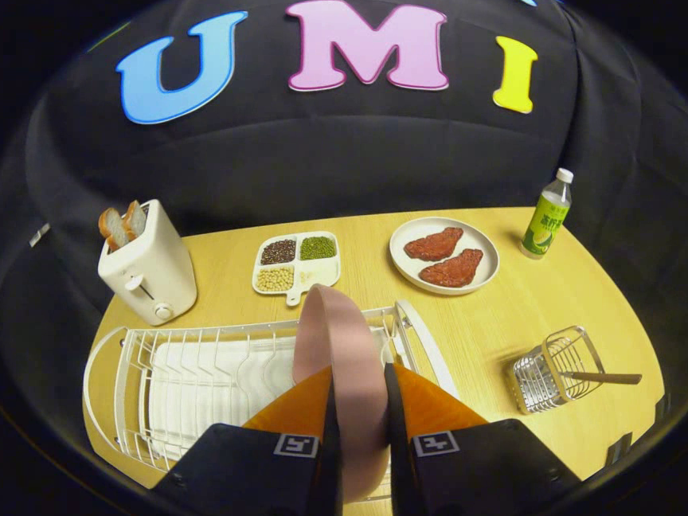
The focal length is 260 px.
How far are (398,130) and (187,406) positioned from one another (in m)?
0.692

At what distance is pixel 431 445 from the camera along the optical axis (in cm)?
5.9

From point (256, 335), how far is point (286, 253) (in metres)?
0.181

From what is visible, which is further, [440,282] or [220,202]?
[220,202]

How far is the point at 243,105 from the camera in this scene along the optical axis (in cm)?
40.4

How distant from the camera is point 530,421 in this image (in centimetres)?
19.6

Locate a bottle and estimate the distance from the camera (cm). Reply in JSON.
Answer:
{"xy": [547, 214], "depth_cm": 35.3}

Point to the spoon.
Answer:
(603,377)

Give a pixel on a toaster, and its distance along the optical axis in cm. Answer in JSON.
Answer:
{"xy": [149, 273], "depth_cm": 30.8}

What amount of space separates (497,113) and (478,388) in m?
0.686

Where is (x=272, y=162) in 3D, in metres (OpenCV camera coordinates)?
(-0.155, -0.233, 0.507)

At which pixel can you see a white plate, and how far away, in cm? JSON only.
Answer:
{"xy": [443, 254], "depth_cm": 43.4}

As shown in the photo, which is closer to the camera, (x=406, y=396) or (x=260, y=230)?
(x=406, y=396)

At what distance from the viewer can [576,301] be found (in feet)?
1.078

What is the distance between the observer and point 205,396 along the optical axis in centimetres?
27.5

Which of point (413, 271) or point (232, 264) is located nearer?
point (413, 271)

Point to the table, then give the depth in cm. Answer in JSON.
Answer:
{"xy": [535, 316], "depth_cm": 32.6}

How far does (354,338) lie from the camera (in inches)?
4.94

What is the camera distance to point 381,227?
544 mm

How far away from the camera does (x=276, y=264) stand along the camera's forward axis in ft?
1.465

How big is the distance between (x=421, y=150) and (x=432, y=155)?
34 millimetres

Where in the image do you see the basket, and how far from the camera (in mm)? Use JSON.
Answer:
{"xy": [555, 368], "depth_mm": 179}

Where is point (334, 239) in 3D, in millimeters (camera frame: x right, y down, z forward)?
(-18, -40, 489)
